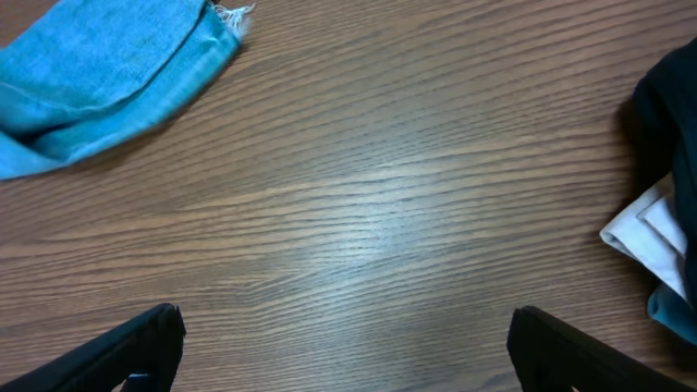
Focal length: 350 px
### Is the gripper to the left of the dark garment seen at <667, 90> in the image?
Yep

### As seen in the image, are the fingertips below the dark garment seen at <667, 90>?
Yep.

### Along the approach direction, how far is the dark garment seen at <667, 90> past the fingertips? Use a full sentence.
In the gripper's forward direction, the gap from the tips to the dark garment seen at <667, 90> measures 13.4 cm.

